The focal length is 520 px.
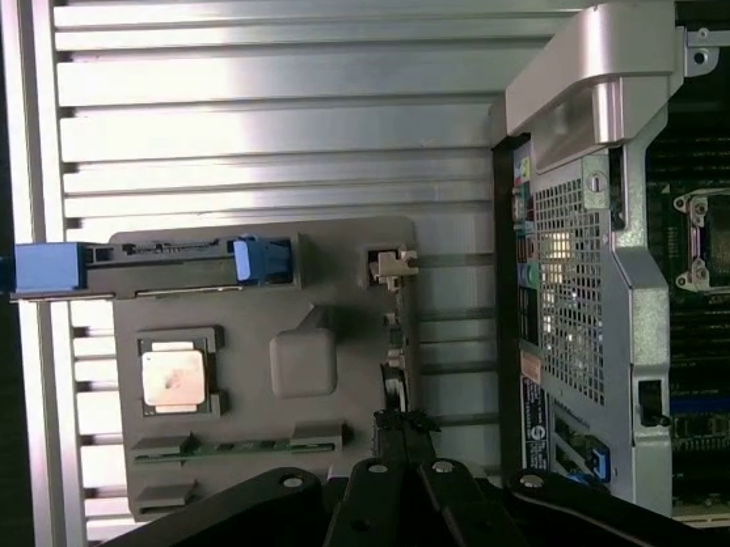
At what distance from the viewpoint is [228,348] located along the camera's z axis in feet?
1.224

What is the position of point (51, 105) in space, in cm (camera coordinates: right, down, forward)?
(-22.6, -12.2, 37.4)

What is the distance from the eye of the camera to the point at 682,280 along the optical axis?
0.360 meters

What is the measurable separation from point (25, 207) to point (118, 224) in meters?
0.067

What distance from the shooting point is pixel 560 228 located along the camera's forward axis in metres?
0.282

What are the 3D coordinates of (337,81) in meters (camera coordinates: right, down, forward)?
(-0.020, -0.139, 0.372)

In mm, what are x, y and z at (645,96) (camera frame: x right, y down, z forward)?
(117, -74, 210)

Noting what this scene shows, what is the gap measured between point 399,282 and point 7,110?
0.317 m

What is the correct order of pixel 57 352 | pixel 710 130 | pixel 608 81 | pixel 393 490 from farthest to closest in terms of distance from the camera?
1. pixel 57 352
2. pixel 710 130
3. pixel 608 81
4. pixel 393 490

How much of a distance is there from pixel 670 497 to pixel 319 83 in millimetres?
325

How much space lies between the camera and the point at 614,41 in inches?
8.16

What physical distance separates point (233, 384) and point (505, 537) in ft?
1.046

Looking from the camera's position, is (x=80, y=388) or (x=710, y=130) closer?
(x=710, y=130)

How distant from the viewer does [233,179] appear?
1.233 ft

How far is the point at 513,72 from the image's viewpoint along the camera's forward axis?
37.0 cm

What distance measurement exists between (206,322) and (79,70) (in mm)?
205

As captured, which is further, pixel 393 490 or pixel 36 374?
pixel 36 374

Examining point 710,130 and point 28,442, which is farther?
point 28,442

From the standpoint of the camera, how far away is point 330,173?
376 mm

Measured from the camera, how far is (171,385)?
35.7cm

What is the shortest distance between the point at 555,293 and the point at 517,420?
0.117 metres

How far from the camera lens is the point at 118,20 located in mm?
372

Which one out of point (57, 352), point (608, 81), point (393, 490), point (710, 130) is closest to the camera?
point (393, 490)
